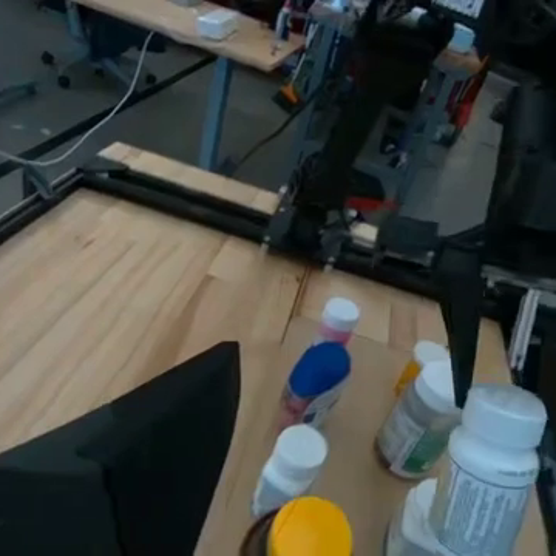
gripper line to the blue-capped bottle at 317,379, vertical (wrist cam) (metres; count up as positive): -0.182
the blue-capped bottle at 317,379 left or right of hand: left
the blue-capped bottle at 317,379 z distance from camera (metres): 0.455
